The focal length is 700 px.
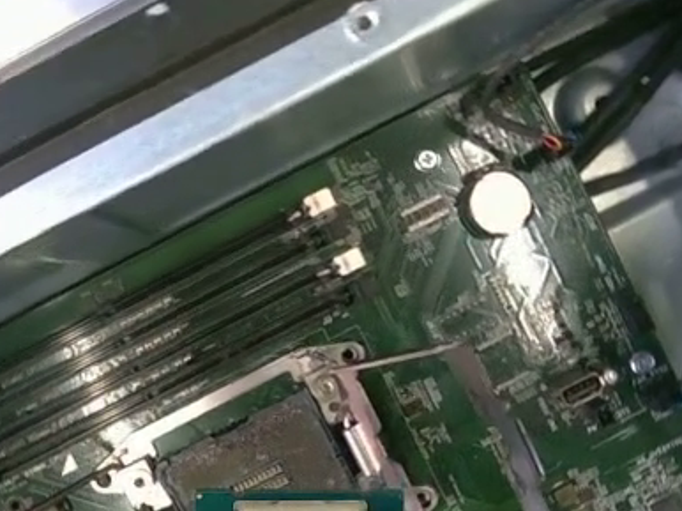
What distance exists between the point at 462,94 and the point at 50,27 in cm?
14.7

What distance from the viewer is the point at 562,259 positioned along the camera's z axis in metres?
0.25

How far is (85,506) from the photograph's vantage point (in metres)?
0.23

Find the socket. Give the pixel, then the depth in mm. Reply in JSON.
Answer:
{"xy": [251, 455], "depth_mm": 230}

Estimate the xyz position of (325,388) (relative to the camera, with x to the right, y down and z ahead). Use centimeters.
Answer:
(-0.5, 4.4, 23.2)

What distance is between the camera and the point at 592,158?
0.858 ft

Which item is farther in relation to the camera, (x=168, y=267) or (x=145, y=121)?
(x=168, y=267)

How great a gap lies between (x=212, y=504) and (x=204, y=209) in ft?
0.35

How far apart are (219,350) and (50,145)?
0.15 meters

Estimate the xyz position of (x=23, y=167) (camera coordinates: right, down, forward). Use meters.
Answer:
(-0.039, -0.011, 0.084)

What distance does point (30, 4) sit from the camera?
24.8cm

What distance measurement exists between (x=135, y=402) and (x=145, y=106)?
16.4cm

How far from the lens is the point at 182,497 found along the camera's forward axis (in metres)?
0.23

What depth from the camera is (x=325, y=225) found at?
22.4 cm

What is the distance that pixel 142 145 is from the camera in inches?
3.39

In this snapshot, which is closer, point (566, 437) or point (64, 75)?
point (64, 75)

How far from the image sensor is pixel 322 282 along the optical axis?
23.4cm
